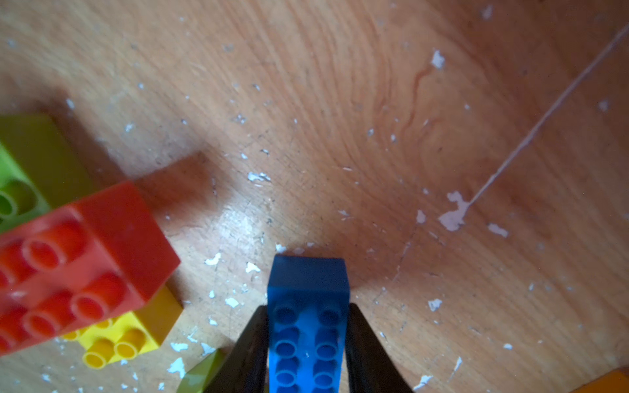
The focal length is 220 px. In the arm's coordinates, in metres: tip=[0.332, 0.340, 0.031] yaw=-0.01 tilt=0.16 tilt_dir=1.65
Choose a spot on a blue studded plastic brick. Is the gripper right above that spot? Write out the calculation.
Blue studded plastic brick: at (308, 285)
Where the gripper would land: (309, 317)
Offset right in the image: about 0.000 m
Offset up in the image: about 0.019 m
Image right, in the arm's axes = (cos(yaw), sin(yaw)) = (cos(-0.01), sin(-0.01)) = (1.000, -0.010)
Image up, in the arm's axes = (-sin(yaw), cos(yaw)) = (0.010, 1.000)
Move = offset right * image right + offset up * image up = 0.000 * (1.000, -0.010) + 0.019 * (0.010, 1.000) = (0.000, 0.019) m
New position = tip + move = (0.332, 0.340) + (0.000, 0.019) = (0.332, 0.359) m
Distance to move = sqrt(0.000^2 + 0.019^2) = 0.019 m
Lined up (within 0.02 m)? 0.019 < 0.02, so yes
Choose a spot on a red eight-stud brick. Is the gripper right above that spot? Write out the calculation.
Red eight-stud brick: at (85, 259)
Where the gripper would land: (309, 317)
Offset right in the image: about -0.058 m
Offset up in the image: about 0.043 m
Image right, in the arm's axes = (cos(yaw), sin(yaw)) = (cos(-0.01), sin(-0.01)) = (1.000, -0.010)
Image up, in the arm's axes = (-sin(yaw), cos(yaw)) = (0.010, 1.000)
Move = offset right * image right + offset up * image up = -0.058 * (1.000, -0.010) + 0.043 * (0.010, 1.000) = (-0.058, 0.044) m
New position = tip + move = (0.332, 0.340) + (-0.058, 0.044) = (0.274, 0.384) m
Distance to move = sqrt((-0.058)^2 + 0.044^2) = 0.073 m
Lined up (within 0.02 m)? 0.073 >= 0.02, so no
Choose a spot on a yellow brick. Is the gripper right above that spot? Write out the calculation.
Yellow brick: at (130, 333)
Where the gripper would land: (309, 317)
Offset right in the image: about -0.075 m
Offset up in the image: about -0.004 m
Image right, in the arm's axes = (cos(yaw), sin(yaw)) = (cos(-0.01), sin(-0.01)) = (1.000, -0.010)
Image up, in the arm's axes = (-sin(yaw), cos(yaw)) = (0.010, 1.000)
Move = offset right * image right + offset up * image up = -0.075 * (1.000, -0.010) + (-0.004) * (0.010, 1.000) = (-0.075, -0.003) m
New position = tip + move = (0.332, 0.340) + (-0.075, -0.003) = (0.257, 0.337) m
Distance to move = sqrt((-0.075)^2 + (-0.003)^2) = 0.075 m
Lined up (within 0.02 m)? 0.075 >= 0.02, so no
